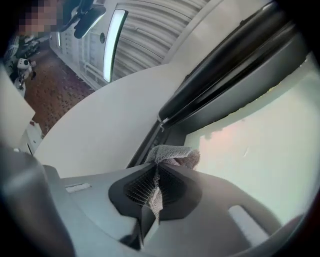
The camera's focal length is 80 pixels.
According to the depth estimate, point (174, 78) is 63.2 cm from the camera.
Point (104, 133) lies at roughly 20.4 cm from the camera.
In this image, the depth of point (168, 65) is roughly 75.7 cm.
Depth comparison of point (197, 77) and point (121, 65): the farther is point (121, 65).
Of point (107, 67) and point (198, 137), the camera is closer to point (198, 137).
